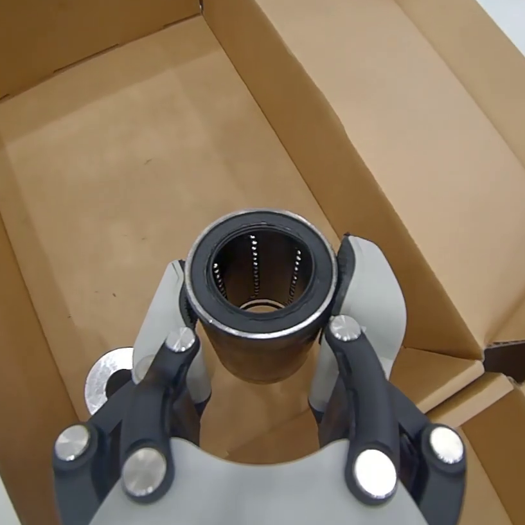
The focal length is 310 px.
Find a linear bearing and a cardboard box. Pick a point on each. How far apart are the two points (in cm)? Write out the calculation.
Linear bearing: pixel (259, 333), depth: about 9.5 cm
Cardboard box: pixel (131, 159), depth: about 22.1 cm
Gap in the image plane: about 13.7 cm
Depth gap = 22.1 - 9.5 = 12.6 cm
Distance = sqrt(gap in the image plane^2 + depth gap^2) = sqrt(13.7^2 + 12.6^2) = 18.6 cm
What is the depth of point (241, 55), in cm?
21.9
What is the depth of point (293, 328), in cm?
9.6
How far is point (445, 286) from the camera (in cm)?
14.1
